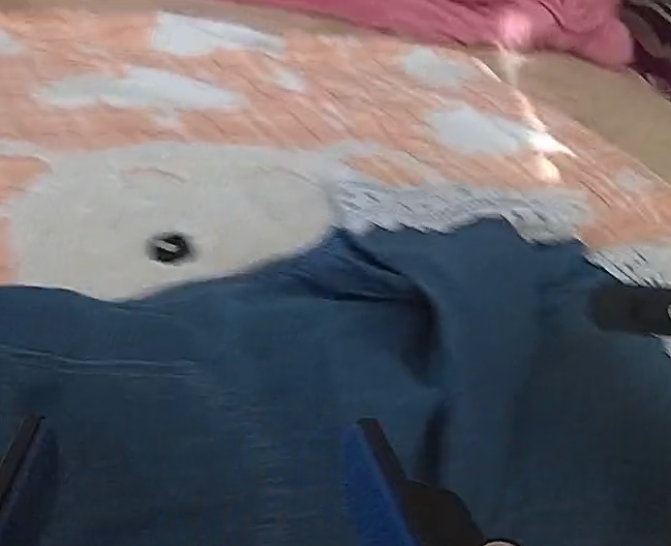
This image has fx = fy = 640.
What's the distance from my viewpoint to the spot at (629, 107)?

Roughly 0.943 m.

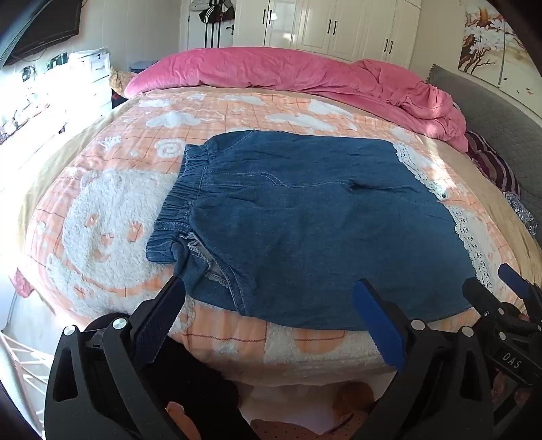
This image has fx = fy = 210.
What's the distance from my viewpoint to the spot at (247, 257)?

Roughly 0.180 m.

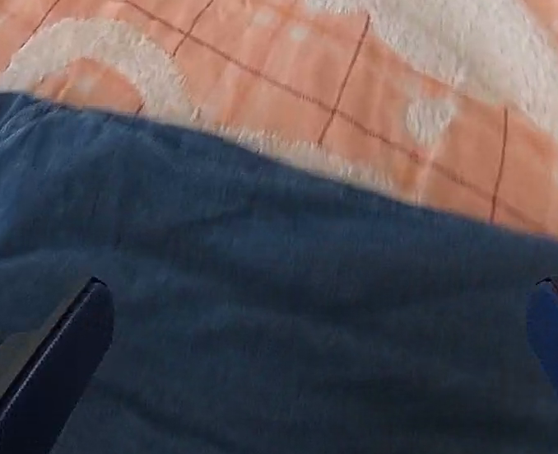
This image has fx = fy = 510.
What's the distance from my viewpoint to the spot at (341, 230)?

Roughly 0.168 m.

